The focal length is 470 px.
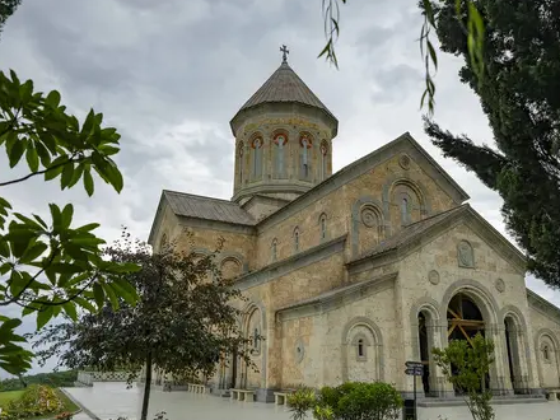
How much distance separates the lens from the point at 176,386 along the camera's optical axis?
21773mm

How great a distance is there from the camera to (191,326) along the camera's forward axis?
7489 mm

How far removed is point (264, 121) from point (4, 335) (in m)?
24.9

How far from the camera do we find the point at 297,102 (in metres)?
25.3

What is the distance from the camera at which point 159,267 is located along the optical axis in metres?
7.99

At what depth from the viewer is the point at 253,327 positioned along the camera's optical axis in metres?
17.0

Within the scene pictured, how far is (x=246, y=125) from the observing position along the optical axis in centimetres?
2619

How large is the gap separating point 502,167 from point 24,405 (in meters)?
13.1

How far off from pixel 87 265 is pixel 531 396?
57.3 ft

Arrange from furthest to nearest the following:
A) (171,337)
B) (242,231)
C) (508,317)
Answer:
(242,231) > (508,317) > (171,337)

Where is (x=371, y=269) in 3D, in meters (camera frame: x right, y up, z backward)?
(3.15, -2.05, -15.99)

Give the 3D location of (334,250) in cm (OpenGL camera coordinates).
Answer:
(198, -147, -1700)

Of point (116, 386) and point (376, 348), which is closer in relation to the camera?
point (376, 348)

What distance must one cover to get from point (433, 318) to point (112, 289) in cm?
1476

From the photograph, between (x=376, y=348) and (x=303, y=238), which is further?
(x=303, y=238)

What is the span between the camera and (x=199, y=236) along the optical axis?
2261 cm

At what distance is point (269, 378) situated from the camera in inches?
602

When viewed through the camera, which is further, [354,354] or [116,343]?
[354,354]

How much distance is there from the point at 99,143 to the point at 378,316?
13.8m

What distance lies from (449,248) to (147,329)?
1152 cm

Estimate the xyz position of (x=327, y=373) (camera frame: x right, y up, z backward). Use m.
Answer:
(1.38, -4.71, -13.27)

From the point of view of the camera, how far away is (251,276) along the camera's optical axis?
1758cm

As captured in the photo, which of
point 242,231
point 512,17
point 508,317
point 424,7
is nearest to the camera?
point 424,7
